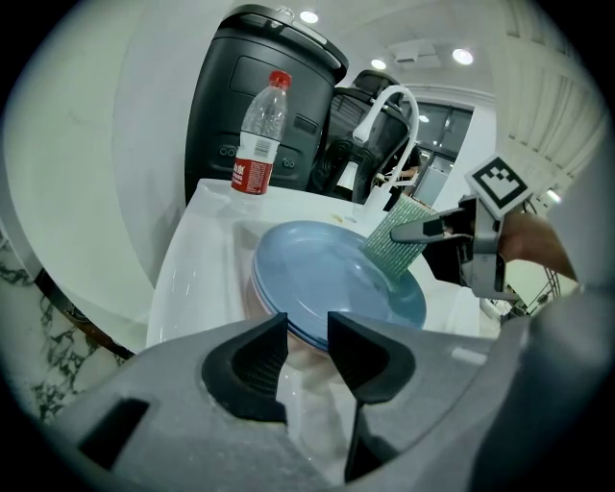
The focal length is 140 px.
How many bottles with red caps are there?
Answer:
Just one
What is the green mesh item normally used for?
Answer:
Scrubbing dishes
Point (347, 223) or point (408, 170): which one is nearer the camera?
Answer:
Point (347, 223) is closest.
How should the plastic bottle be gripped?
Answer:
Grip it gently around the body so the thin plastic isn't crushed.
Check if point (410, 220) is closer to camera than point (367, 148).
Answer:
yes
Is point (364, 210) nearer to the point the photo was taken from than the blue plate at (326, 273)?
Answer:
no
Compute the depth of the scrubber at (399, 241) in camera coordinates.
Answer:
Approximately 7.6 in.
